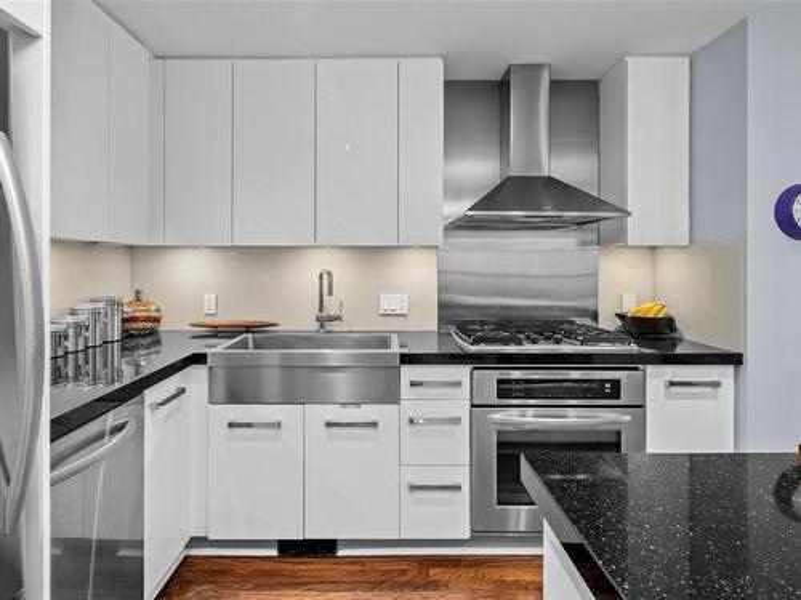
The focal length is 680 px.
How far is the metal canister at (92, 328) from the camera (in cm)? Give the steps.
Edge pixels: (87, 302), (87, 346)
Real size: about 18.3 cm
Size in pixels = 346 - 302 = 44 px
Depth = focal length * real size / size in pixels = 680 * 18.3 / 44 = 282.8 cm
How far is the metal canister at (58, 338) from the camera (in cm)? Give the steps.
Edge pixels: (58, 322), (59, 357)
Real size: about 12.7 cm
Size in pixels = sqrt((59 - 58)^2 + (357 - 322)^2) = 35 px
Depth = focal length * real size / size in pixels = 680 * 12.7 / 35 = 246.7 cm
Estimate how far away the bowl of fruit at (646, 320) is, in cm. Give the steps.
Edge pixels: (618, 320), (675, 320)
Real size: about 27.7 cm
Size in pixels = 675 - 618 = 57 px
Depth = focal length * real size / size in pixels = 680 * 27.7 / 57 = 330.5 cm
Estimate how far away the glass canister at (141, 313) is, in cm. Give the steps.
Edge pixels: (139, 289), (139, 336)
Real size: about 21.8 cm
Size in pixels = 336 - 289 = 47 px
Depth = focal length * real size / size in pixels = 680 * 21.8 / 47 = 315.4 cm
